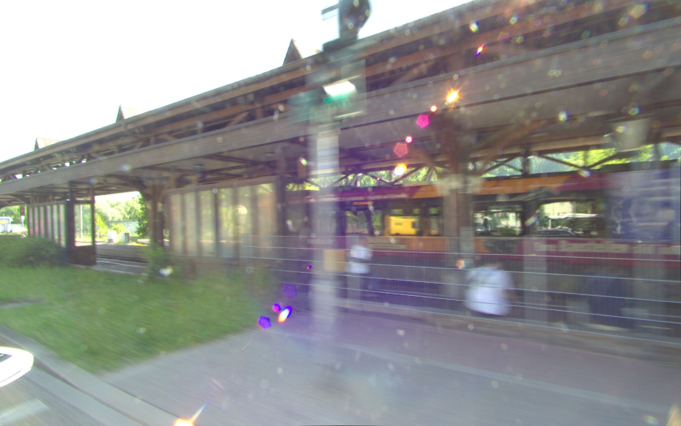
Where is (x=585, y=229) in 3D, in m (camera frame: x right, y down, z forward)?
(8.11, 0.32, 11.57)

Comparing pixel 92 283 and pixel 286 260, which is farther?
pixel 92 283

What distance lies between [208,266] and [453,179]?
18.5ft

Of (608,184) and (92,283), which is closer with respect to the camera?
(92,283)

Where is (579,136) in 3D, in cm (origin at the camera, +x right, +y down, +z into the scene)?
(445, -148, 648)

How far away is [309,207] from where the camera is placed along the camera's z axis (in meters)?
7.40

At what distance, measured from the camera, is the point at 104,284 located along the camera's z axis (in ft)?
24.2

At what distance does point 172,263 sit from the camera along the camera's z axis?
7.27 m

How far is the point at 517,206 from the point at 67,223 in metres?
16.1

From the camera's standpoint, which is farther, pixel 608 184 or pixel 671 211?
pixel 608 184

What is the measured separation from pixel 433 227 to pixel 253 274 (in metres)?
9.81

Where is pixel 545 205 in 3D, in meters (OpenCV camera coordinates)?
(7.15, -0.46, 12.18)

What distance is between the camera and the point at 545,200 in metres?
12.2

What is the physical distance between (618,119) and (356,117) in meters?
4.86

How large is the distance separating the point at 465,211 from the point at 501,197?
7.66 m

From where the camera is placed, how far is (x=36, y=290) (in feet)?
21.7

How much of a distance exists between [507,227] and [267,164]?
10788 mm

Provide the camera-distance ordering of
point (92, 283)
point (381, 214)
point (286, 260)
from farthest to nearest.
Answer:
point (381, 214)
point (92, 283)
point (286, 260)

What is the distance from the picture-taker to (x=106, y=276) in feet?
27.7

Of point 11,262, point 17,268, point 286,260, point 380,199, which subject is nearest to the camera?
point 286,260

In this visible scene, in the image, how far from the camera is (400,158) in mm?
8425

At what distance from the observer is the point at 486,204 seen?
1321 cm

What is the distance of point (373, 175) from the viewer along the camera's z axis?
22.6 metres
